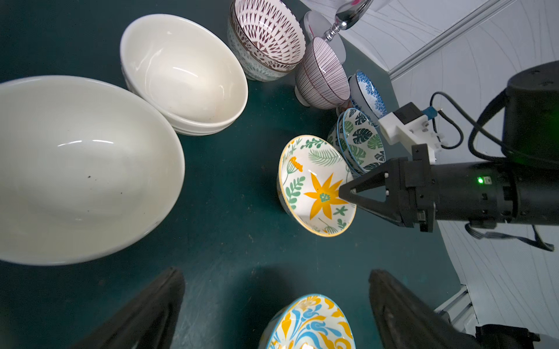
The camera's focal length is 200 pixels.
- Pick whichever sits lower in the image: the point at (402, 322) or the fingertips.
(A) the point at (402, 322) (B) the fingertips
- A
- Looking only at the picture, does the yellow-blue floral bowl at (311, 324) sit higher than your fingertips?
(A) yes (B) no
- B
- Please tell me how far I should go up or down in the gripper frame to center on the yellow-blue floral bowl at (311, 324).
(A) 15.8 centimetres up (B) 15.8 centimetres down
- B
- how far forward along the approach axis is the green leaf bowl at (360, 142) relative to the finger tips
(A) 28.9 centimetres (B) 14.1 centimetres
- A
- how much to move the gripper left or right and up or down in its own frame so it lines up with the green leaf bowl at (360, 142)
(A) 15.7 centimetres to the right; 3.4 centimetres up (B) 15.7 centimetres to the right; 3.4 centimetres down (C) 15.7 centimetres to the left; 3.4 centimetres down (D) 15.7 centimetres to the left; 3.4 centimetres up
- B
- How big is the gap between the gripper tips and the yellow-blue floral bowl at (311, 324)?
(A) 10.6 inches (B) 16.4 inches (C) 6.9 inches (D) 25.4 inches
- C
